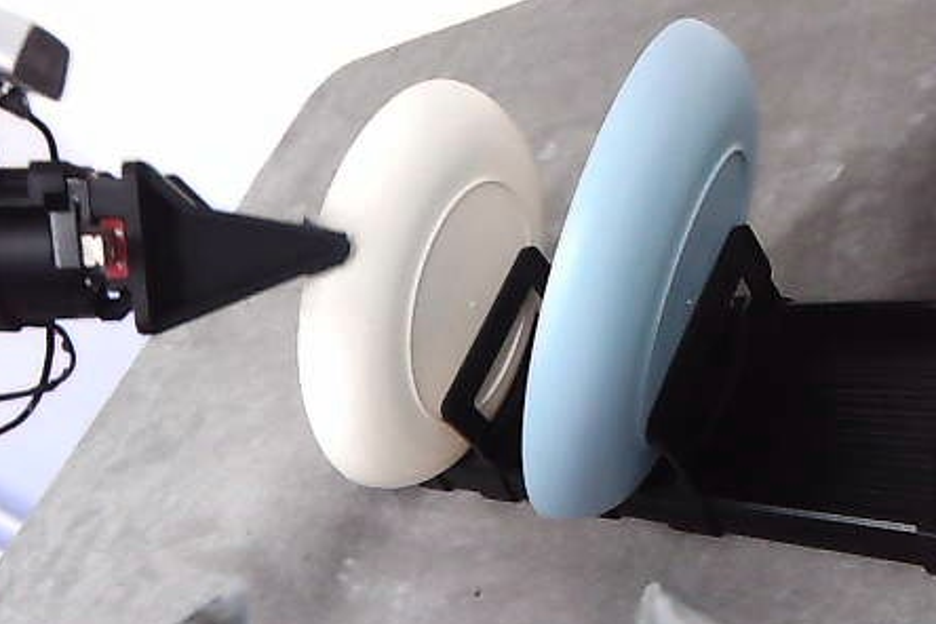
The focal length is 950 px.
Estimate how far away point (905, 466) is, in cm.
37.2
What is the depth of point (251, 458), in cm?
68.4
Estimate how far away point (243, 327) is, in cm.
81.2
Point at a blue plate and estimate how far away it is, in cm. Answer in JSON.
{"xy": [665, 190], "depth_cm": 29.8}
